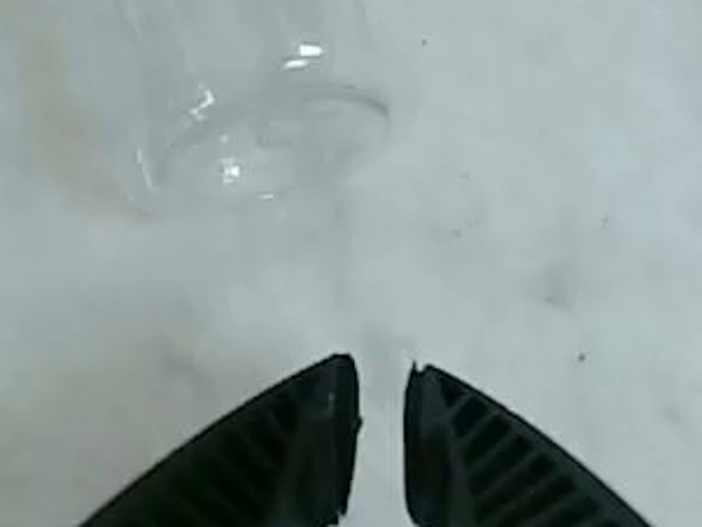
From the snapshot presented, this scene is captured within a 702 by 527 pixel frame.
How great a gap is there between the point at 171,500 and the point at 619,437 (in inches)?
3.30

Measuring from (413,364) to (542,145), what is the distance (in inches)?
1.81

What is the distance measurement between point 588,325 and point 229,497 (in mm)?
81

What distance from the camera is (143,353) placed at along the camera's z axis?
165 millimetres

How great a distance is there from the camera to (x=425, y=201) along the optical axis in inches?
6.95

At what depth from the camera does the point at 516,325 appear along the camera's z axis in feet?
0.564

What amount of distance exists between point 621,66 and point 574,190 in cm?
2.7

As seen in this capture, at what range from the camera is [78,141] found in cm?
17.7

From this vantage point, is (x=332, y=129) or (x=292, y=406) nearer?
(x=292, y=406)

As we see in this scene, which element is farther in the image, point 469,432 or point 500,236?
point 500,236

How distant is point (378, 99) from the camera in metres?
0.183

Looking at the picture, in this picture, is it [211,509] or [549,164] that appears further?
[549,164]

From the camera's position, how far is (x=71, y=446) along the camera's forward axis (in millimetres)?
160

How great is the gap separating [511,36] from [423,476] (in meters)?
0.093

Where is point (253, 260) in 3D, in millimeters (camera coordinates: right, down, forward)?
(-16, -1, 171)

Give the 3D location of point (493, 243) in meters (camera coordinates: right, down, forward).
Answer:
(0.024, -0.003, 0.176)

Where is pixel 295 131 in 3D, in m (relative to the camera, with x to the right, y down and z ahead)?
(-0.009, -0.022, 0.180)

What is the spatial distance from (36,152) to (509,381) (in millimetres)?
85

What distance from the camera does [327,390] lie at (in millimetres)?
134

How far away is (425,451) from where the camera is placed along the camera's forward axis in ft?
0.418

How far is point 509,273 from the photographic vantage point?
17.5 centimetres
